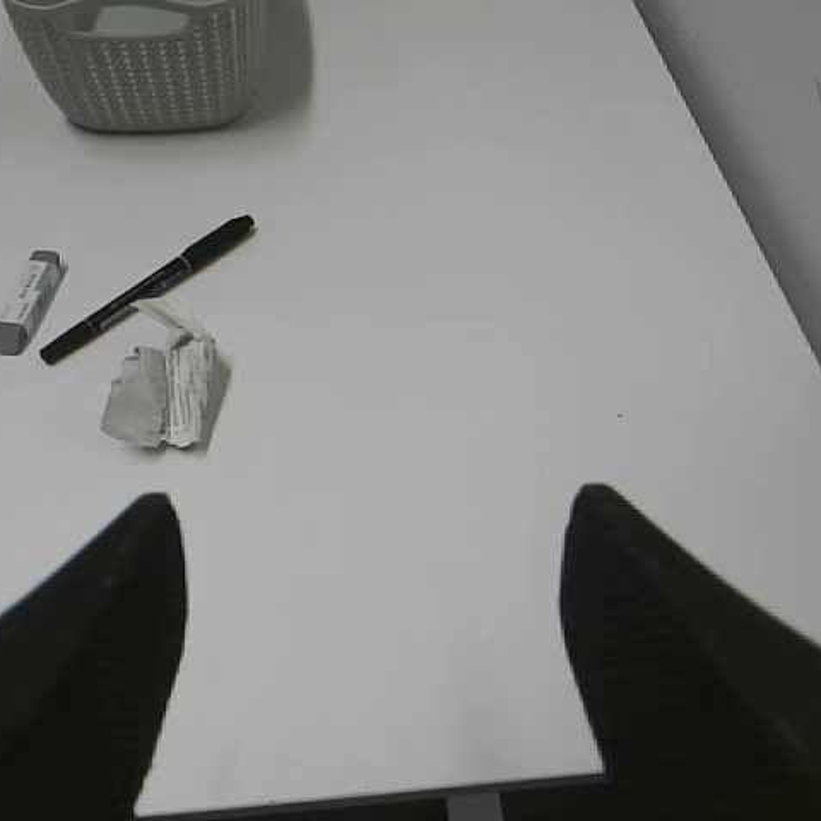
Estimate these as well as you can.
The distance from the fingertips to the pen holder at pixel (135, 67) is 0.437 m.
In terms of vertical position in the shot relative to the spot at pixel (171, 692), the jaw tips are further up.
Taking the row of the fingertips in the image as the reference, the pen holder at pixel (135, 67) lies above it.
